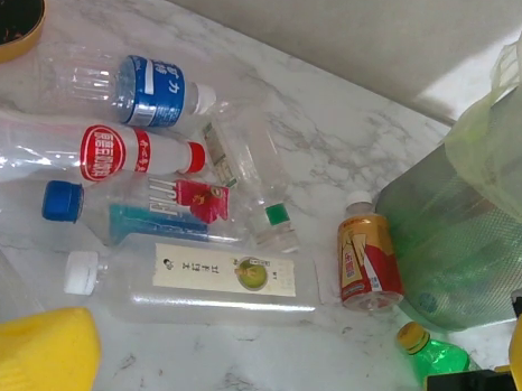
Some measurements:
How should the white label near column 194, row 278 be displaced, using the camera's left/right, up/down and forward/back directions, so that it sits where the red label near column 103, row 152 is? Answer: Left: 7.5 centimetres, up: 9.6 centimetres, forward: 1.3 centimetres.
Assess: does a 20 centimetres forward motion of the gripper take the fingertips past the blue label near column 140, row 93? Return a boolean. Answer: False
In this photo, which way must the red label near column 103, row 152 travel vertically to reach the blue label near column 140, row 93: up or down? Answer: Up.
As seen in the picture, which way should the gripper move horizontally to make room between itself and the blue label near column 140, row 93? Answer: Right.
